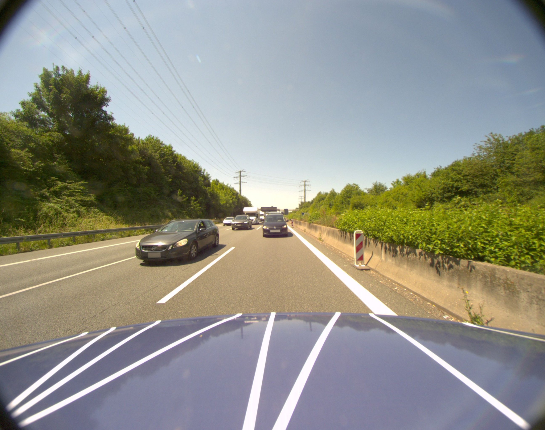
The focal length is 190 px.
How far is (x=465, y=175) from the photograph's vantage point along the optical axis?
2746 centimetres

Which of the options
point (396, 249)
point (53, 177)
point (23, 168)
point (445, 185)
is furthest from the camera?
point (445, 185)

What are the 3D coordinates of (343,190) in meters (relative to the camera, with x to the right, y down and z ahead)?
(27.86, -10.69, 75.84)

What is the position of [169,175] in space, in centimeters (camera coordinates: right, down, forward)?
(-2166, -878, 4005)

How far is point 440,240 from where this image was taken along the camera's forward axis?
3.15m

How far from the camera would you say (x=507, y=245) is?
2.62 metres

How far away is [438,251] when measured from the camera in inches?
118

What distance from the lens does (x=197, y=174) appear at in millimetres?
51277

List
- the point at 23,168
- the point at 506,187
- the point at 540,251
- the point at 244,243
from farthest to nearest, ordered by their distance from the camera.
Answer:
the point at 506,187
the point at 23,168
the point at 244,243
the point at 540,251

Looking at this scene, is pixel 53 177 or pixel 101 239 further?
pixel 53 177

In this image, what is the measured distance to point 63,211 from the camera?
50.5ft

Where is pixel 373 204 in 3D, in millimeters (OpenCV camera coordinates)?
(27306, -3384, 52481)

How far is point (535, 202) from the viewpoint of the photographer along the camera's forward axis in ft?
60.4

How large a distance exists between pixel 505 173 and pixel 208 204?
51842mm

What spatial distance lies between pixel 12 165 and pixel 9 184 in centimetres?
138

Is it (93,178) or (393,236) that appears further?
(93,178)

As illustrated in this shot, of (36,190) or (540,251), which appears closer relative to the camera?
(540,251)

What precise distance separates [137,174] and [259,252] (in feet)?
97.0

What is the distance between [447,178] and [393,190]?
53.0 feet

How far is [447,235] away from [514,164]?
1386 inches

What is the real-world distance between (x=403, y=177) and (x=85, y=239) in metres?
59.9

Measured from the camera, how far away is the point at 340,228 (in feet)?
25.6

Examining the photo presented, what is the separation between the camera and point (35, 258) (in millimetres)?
8498
